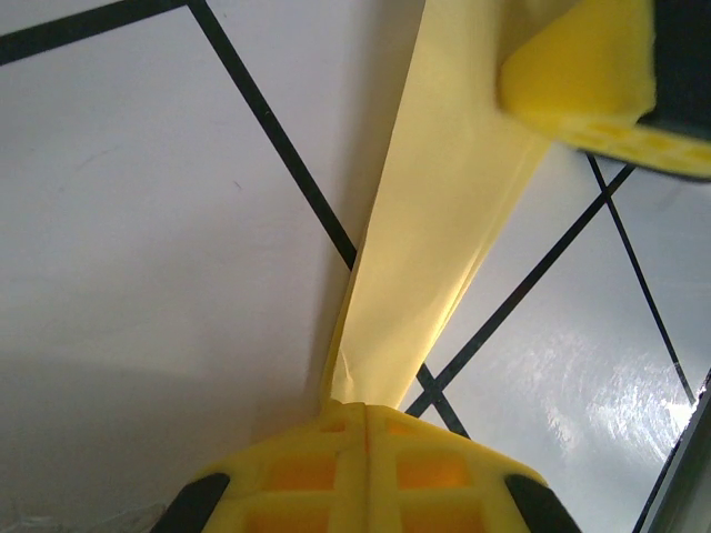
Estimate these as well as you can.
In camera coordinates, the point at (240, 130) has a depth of 8.7 cm.
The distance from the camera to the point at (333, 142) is 9.7 cm.
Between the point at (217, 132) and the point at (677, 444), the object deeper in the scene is the point at (677, 444).
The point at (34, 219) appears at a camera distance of 6.9 cm.
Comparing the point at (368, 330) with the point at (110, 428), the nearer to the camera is the point at (110, 428).
